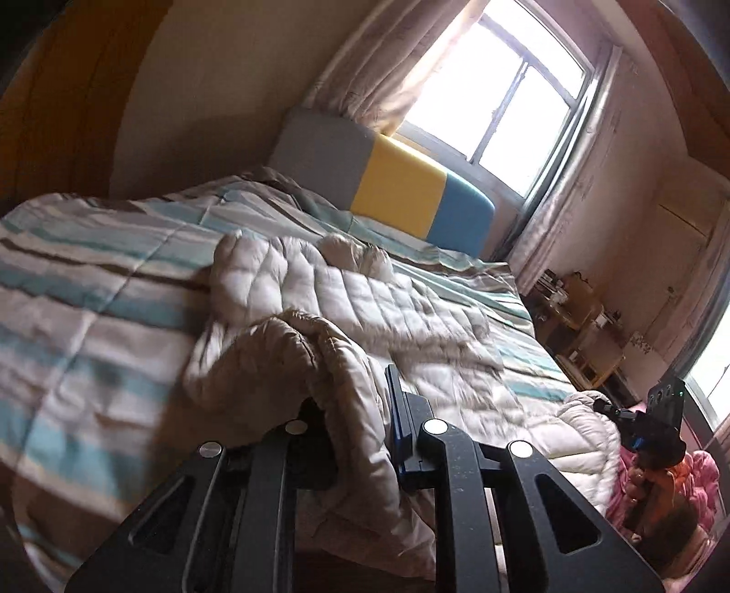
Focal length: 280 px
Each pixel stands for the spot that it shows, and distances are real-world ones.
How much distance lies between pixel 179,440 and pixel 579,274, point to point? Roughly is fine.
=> approx. 270 centimetres
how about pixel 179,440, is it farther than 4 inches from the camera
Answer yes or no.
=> yes
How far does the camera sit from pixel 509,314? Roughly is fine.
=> approx. 106 centimetres
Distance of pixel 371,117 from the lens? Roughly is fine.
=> approx. 107 centimetres
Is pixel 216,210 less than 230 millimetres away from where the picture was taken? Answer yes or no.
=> no
